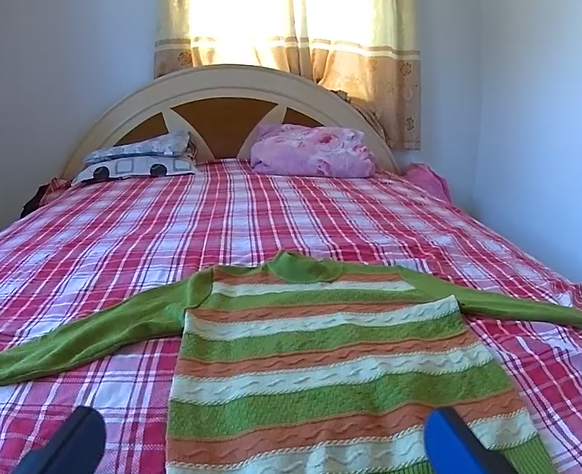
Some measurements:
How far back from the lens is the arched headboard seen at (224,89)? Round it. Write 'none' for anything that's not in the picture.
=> 74 in
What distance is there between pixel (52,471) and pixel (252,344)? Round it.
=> 16 in
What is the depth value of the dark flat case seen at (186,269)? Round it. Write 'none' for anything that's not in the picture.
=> none
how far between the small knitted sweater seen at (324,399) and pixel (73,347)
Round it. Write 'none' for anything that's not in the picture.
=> 13 in
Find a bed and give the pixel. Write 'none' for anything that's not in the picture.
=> (24,405)
